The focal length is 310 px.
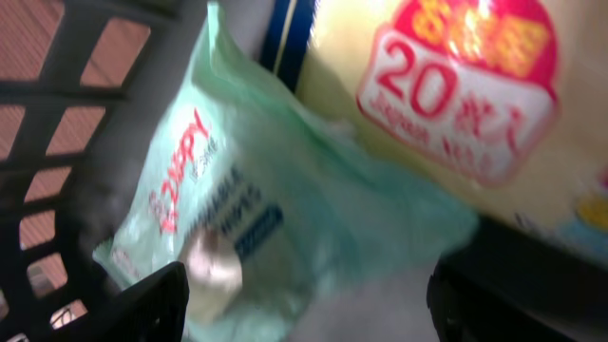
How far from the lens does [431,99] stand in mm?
65

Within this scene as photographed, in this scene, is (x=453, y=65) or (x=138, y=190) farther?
(x=138, y=190)

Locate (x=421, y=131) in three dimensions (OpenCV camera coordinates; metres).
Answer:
(0.026, -0.009, 0.068)

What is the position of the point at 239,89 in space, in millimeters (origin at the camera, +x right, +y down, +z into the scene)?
(-15, -18, 69)

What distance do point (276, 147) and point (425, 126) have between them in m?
0.033

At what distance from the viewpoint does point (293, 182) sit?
0.234 feet

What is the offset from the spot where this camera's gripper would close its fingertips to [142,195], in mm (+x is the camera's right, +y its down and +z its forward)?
(-52, -26, 4)

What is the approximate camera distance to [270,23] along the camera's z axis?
8.1cm

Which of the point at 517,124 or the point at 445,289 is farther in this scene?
the point at 445,289

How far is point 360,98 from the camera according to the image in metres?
0.073

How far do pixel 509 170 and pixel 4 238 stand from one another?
0.182 metres

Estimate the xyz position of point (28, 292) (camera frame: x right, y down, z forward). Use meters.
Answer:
(-0.126, 0.055, 0.138)

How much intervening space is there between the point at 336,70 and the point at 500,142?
39mm

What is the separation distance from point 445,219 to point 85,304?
0.174 metres

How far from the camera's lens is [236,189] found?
0.074 metres

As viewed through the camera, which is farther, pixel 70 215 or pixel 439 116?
pixel 70 215

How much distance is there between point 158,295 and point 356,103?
72mm

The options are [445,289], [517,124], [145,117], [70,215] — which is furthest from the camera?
[70,215]

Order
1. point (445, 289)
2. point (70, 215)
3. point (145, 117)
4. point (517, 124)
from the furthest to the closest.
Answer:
point (70, 215) → point (145, 117) → point (445, 289) → point (517, 124)

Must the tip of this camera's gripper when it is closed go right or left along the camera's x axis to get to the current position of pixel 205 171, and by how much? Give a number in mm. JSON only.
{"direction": "left", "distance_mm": 24}

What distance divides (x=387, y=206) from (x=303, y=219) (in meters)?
0.020

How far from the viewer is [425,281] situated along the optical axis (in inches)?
3.89

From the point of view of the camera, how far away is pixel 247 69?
2.74 inches

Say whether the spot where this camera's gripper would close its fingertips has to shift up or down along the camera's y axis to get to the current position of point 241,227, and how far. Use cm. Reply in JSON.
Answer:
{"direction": "up", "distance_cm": 2.0}

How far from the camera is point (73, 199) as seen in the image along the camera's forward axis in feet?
0.455

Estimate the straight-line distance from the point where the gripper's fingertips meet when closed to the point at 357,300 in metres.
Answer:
0.028

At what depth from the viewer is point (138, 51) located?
0.093 meters
